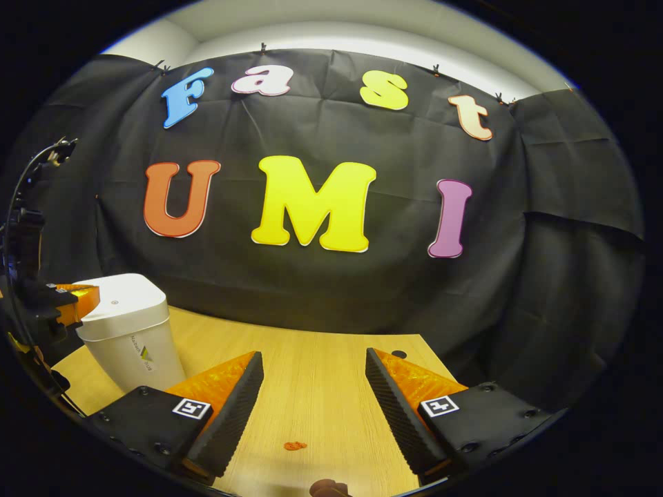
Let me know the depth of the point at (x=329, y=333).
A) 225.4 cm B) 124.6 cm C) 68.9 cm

C)

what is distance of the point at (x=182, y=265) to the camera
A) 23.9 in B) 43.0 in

A)

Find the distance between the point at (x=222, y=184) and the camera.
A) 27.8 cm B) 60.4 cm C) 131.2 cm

B)

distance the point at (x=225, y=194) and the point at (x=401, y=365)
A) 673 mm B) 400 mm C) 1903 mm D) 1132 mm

A)

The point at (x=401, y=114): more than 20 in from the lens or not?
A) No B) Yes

B)

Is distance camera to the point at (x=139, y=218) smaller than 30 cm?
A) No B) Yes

A)

